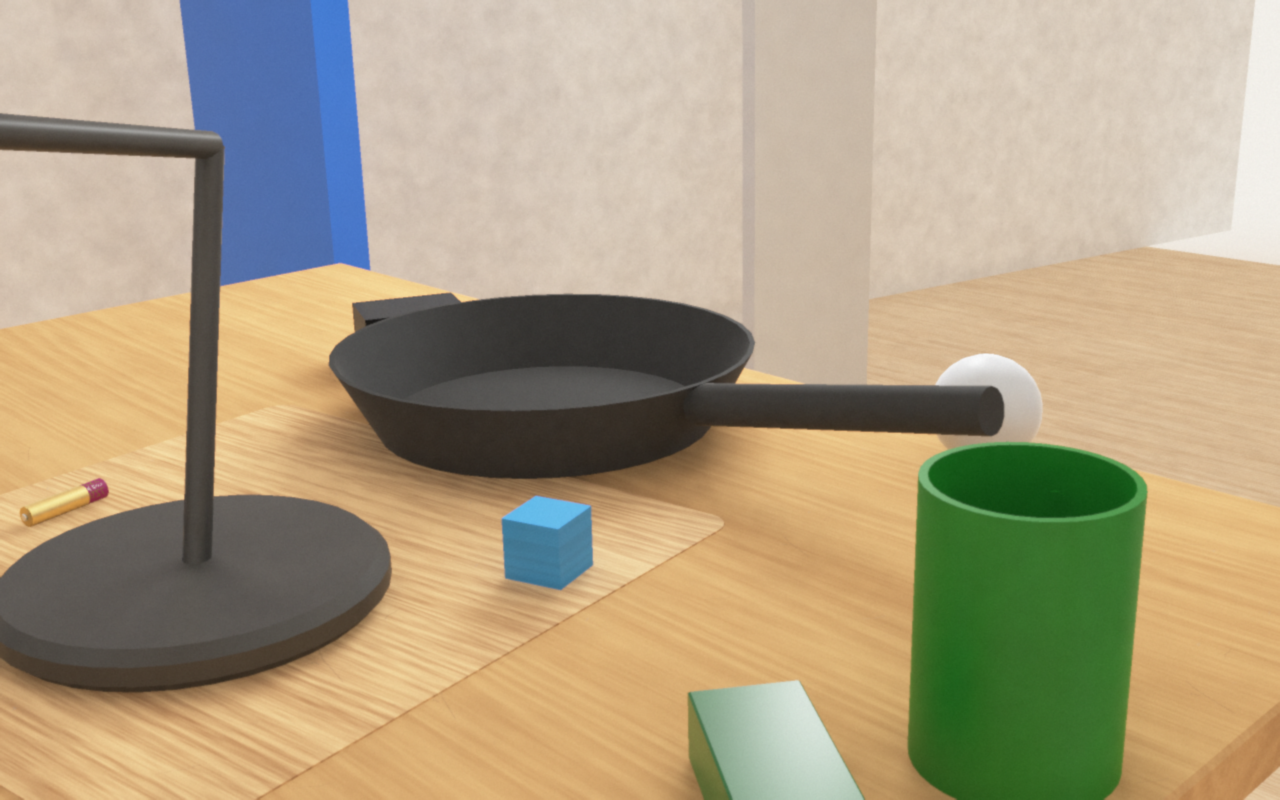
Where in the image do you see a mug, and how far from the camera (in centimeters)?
(1023, 620), 42.6 centimeters

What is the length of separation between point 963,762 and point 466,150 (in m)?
3.342

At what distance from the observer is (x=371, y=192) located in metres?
3.552

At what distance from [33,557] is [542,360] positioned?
0.373m

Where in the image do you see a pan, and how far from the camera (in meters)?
(598, 369), 0.903 meters

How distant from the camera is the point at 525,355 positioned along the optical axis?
0.911 metres

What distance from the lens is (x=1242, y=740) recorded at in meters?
0.487

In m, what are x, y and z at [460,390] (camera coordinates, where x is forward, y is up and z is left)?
(0.867, 0.006, 0.109)

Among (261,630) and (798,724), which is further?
(261,630)

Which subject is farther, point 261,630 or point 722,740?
point 261,630

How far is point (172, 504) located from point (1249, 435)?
3028 mm

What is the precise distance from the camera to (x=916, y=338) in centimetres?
406.9

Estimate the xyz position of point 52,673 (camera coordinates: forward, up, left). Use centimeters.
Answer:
(53.1, -10.2, 21.8)

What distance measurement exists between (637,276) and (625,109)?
46.8 centimetres

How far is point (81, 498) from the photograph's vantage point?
0.705 m

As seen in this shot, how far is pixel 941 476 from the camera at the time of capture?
0.471m

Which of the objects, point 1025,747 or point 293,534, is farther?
point 293,534

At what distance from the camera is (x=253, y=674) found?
1.779 ft

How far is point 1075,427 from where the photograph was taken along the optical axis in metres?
3.313
